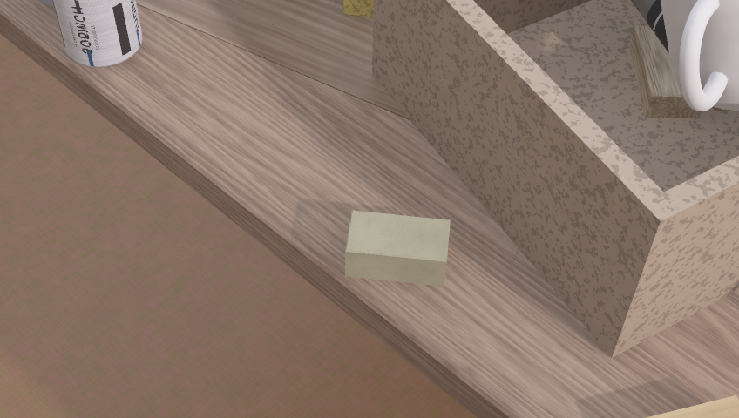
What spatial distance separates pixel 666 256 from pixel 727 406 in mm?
88

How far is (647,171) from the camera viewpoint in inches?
26.86

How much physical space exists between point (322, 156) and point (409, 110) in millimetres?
66

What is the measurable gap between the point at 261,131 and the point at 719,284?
299 millimetres

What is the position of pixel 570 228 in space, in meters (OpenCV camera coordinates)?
(0.108, 0.011, 0.582)

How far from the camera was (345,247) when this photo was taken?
25.37 inches

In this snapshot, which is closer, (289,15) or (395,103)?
(395,103)

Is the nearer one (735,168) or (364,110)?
(735,168)

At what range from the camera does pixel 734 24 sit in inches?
21.61

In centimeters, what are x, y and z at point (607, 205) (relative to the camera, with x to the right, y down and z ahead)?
(11.9, -0.2, 54.0)

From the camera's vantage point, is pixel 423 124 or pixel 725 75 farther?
pixel 423 124

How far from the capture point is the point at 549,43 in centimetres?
75.8

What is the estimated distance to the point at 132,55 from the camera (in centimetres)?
74.1

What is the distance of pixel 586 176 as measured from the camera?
0.546 metres

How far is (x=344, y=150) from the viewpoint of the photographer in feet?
2.280

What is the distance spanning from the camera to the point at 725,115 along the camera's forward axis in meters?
0.716

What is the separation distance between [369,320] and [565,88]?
0.723 feet

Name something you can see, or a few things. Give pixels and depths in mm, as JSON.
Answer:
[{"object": "mug", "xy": [712, 54], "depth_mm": 571}]
